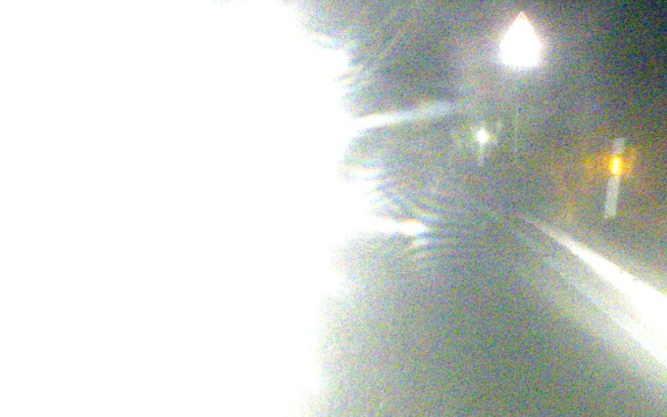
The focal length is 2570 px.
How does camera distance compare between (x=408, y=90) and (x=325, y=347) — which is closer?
(x=325, y=347)

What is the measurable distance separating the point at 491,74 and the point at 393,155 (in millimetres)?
2646

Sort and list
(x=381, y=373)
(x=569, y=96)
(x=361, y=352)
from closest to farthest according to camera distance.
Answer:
1. (x=381, y=373)
2. (x=361, y=352)
3. (x=569, y=96)

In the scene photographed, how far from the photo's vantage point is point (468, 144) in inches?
2086

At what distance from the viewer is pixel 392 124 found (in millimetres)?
53205

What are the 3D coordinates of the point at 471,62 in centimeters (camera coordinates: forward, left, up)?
(5313, -285, 299)

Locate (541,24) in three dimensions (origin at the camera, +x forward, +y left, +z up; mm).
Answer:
(53013, -4285, 3784)

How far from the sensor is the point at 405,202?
53.3m

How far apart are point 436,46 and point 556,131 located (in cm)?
303

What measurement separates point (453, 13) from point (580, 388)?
130ft

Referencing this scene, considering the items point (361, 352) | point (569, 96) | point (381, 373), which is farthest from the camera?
point (569, 96)

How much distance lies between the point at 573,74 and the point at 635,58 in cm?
1094

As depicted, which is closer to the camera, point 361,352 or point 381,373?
point 381,373

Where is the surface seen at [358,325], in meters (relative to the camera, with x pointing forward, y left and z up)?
(18.17, -0.18, -0.82)

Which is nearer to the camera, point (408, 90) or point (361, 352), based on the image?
point (361, 352)

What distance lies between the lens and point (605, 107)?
53.0 meters

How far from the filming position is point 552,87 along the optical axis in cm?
5305

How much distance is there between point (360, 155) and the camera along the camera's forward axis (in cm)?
5336

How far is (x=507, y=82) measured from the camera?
5306 cm

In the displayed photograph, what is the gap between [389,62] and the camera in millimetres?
53153

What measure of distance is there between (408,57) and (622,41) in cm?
442

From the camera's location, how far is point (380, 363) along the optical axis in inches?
612

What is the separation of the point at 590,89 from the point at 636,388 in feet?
129
